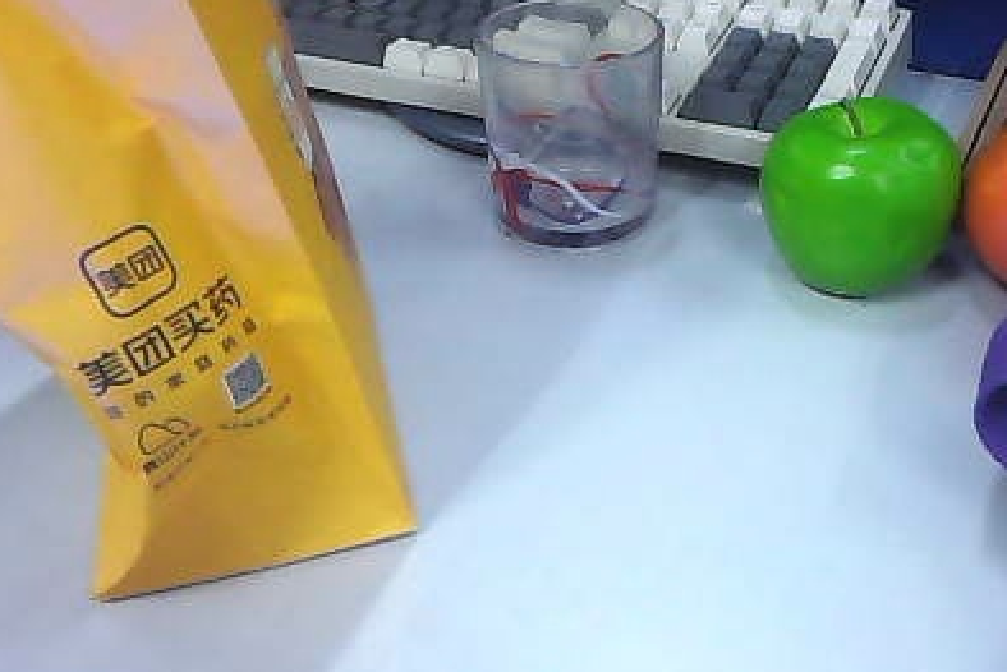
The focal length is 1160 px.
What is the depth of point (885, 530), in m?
0.371
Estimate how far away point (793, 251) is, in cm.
47.4
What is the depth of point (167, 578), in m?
0.344
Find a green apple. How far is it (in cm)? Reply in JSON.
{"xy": [860, 177], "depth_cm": 44.5}
